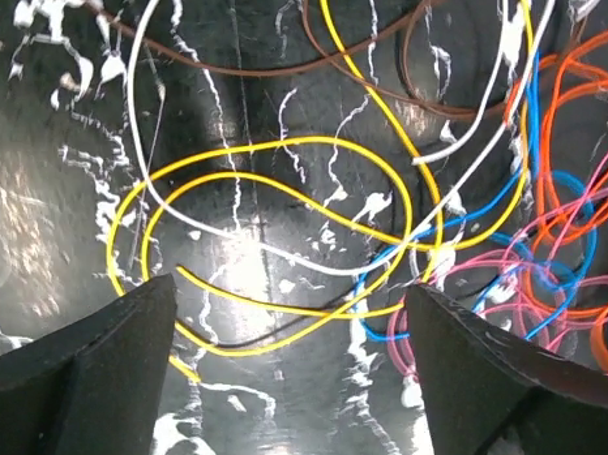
Along the camera's viewing axis, the spot at (548, 274) is 11 inches out.
Along the camera's viewing axis, the spot at (157, 31) is 8 inches out.
Along the camera's viewing axis, the spot at (145, 142) is 8 inches out.
Along the camera's viewing axis, the spot at (452, 146) is 9 inches out.
Along the camera's viewing axis, the spot at (585, 153) is 10 inches out.
Along the camera's viewing axis, the spot at (48, 146) is 8 inches out.
The distance between the lens and the spot at (535, 33) is 9 inches.
The vector from the spot at (535, 33) to the spot at (548, 274) has a length of 5 inches.
